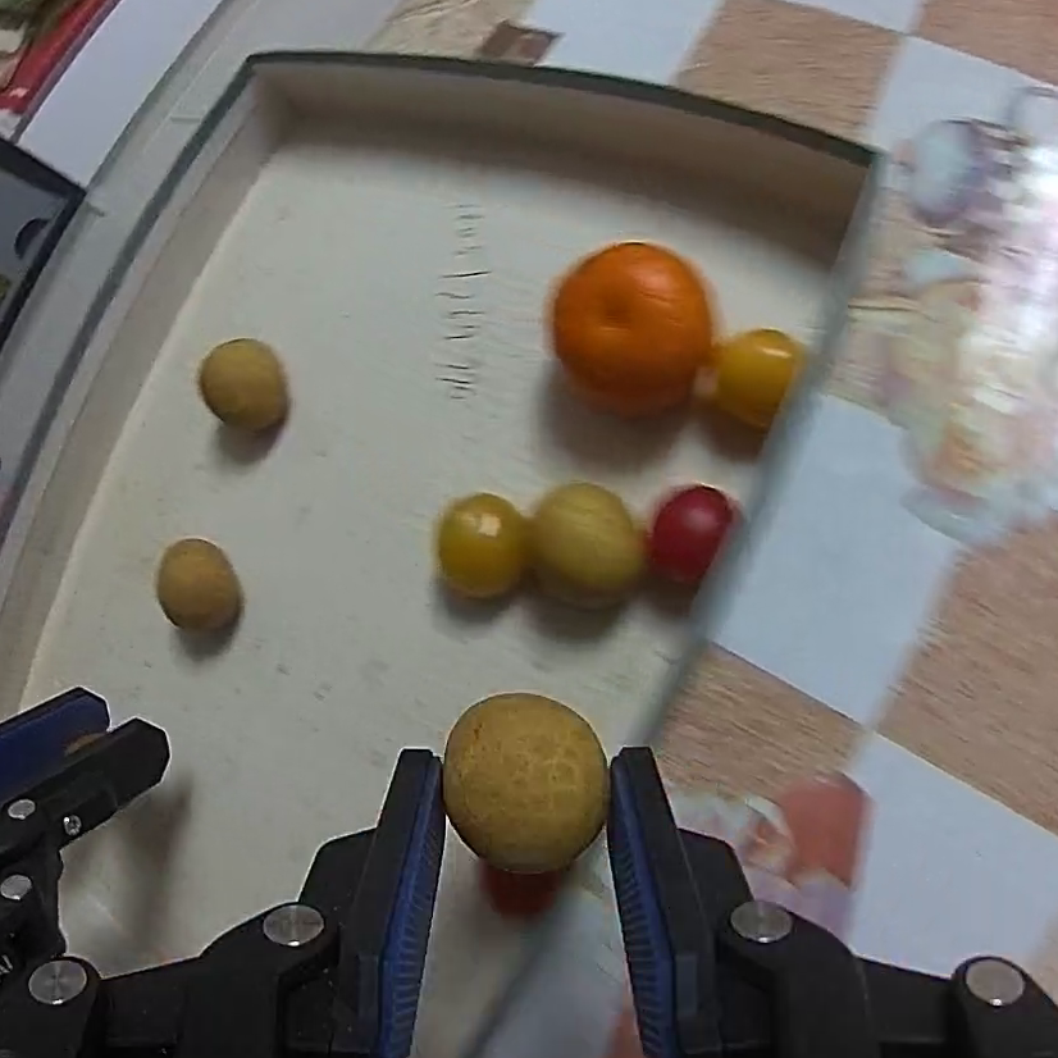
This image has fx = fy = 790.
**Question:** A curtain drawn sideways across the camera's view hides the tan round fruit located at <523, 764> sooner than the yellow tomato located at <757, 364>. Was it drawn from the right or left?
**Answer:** Left.

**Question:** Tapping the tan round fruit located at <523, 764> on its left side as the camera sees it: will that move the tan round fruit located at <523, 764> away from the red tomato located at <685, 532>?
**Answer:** No.

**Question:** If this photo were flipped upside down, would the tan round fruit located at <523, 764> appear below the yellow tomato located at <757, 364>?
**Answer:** No.

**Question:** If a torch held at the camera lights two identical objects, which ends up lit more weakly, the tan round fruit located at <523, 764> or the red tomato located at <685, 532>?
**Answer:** The red tomato.

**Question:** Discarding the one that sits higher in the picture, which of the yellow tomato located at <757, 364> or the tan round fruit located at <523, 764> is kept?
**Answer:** The tan round fruit.

